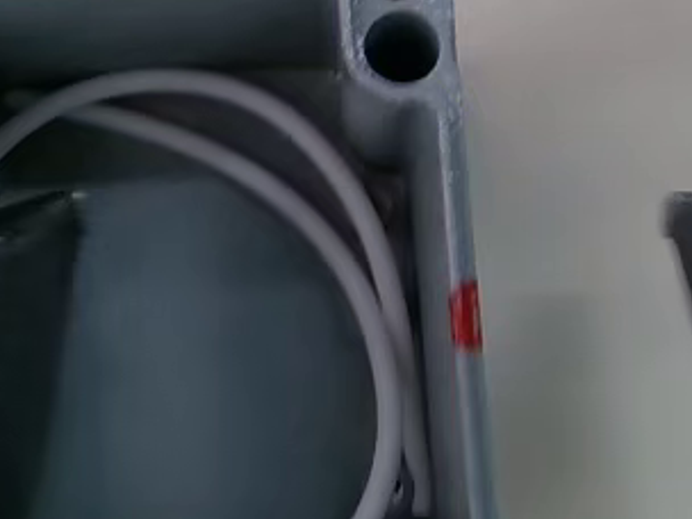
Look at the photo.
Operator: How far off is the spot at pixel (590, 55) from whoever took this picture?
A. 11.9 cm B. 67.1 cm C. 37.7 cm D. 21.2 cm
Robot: A
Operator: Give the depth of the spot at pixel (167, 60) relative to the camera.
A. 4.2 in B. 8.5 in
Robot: A
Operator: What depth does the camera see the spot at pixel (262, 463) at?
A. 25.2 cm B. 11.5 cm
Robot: B
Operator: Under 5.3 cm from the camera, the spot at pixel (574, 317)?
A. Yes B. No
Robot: B
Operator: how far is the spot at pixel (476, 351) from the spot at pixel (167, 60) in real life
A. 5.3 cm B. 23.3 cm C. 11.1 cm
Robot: A
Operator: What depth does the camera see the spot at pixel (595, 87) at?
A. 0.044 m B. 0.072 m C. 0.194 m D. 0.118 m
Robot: D
